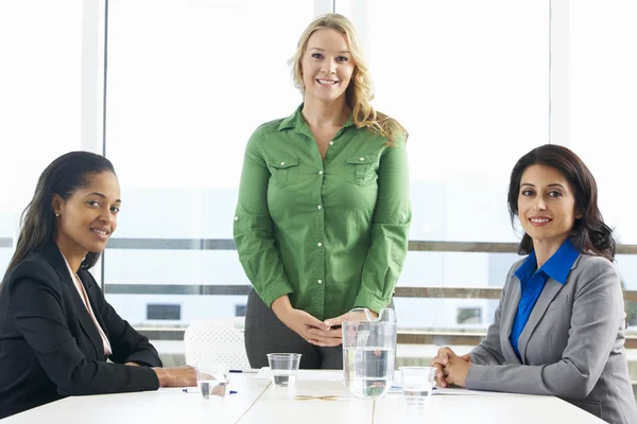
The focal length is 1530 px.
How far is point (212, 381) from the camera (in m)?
3.08
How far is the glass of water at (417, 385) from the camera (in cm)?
300.9
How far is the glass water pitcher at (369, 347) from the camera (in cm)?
300.0
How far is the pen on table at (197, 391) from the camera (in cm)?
317.5
